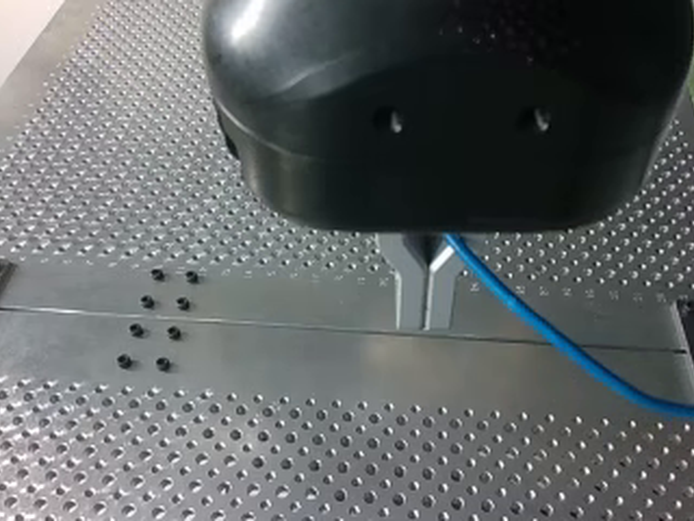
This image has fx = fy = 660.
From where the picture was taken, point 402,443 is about 48 centimetres away.
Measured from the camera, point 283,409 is 49 centimetres away.
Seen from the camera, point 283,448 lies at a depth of 47 centimetres.
